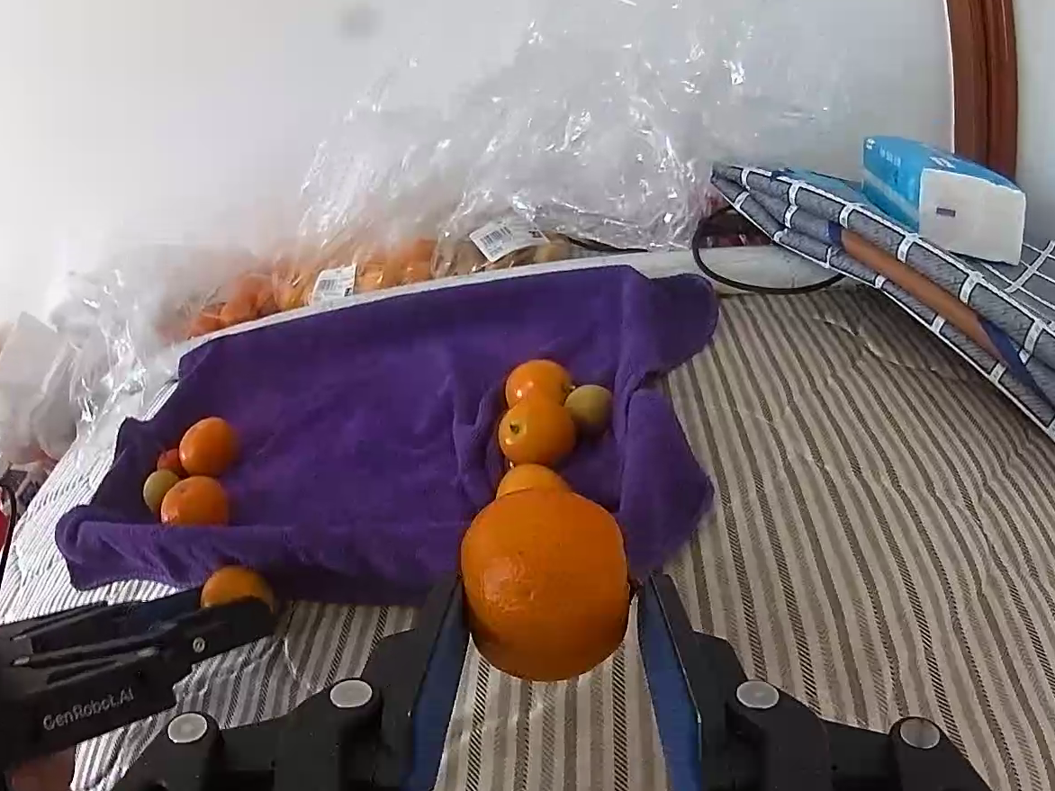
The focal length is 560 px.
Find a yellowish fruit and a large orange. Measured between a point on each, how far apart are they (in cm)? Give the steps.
Yellowish fruit: at (590, 402), depth: about 25.0 cm
Large orange: at (545, 565), depth: about 11.0 cm
Offset across the image: about 4.8 cm
Depth offset = 25.0 - 11.0 = 14.0 cm
Straight-line distance = sqrt(offset across the image^2 + depth offset^2) = sqrt(4.8^2 + 14.0^2) = 14.8 cm
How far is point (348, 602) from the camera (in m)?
0.22
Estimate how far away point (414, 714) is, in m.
0.07
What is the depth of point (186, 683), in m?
0.20
